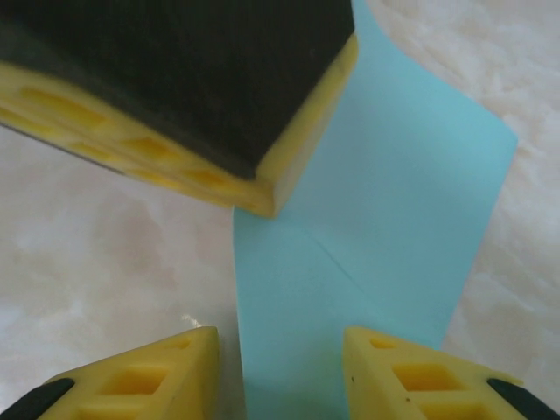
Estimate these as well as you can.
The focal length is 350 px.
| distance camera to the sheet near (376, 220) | 125mm. |
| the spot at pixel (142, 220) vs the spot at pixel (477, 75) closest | The spot at pixel (142, 220). |
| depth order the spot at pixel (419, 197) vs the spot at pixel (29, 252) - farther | The spot at pixel (419, 197). |
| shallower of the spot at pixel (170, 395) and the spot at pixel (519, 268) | The spot at pixel (170, 395). |
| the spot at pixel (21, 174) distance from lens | 115mm. |
